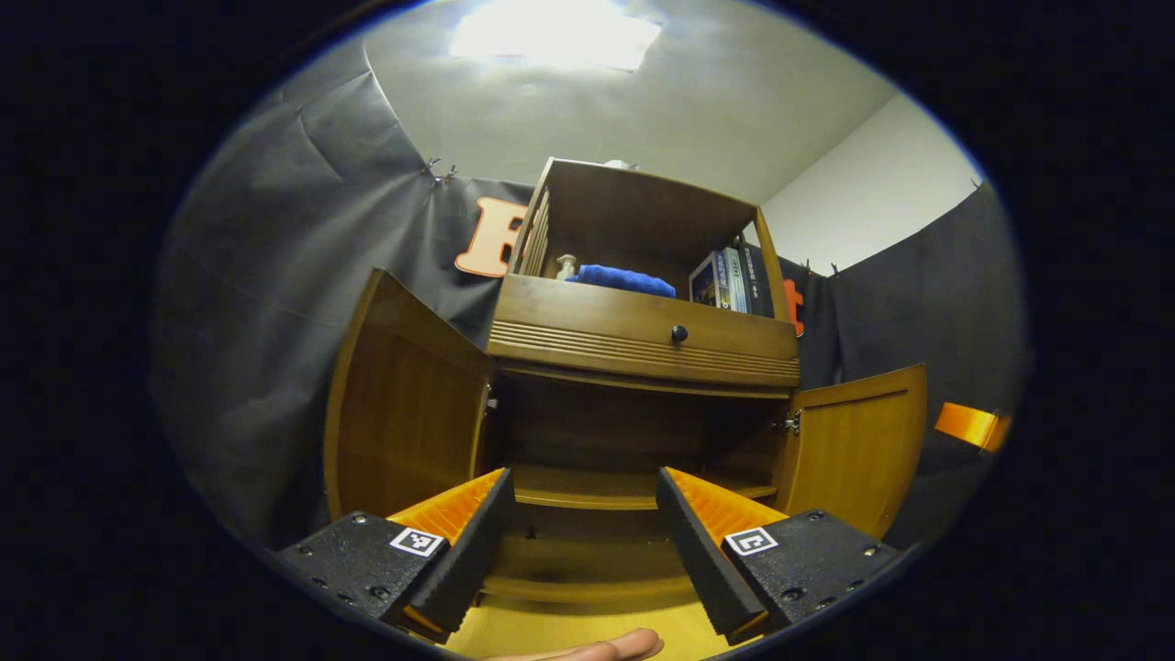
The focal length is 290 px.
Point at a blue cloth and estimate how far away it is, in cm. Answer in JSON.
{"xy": [606, 276], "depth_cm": 44.9}
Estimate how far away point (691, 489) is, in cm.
11.7
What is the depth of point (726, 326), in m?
0.420
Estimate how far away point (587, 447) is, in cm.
63.2
